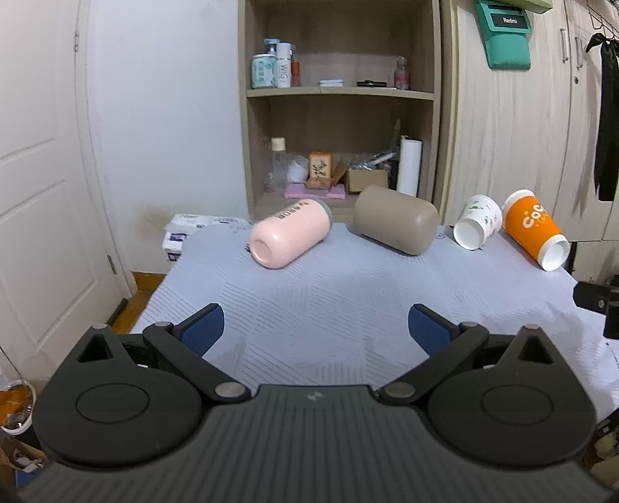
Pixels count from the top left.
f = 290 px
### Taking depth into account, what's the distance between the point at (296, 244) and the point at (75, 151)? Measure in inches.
approximately 46.8 inches

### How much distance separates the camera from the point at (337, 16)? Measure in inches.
approximately 28.6 inches

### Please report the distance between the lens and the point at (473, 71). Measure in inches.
approximately 19.8 inches

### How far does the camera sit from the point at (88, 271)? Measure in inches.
approximately 40.0 inches

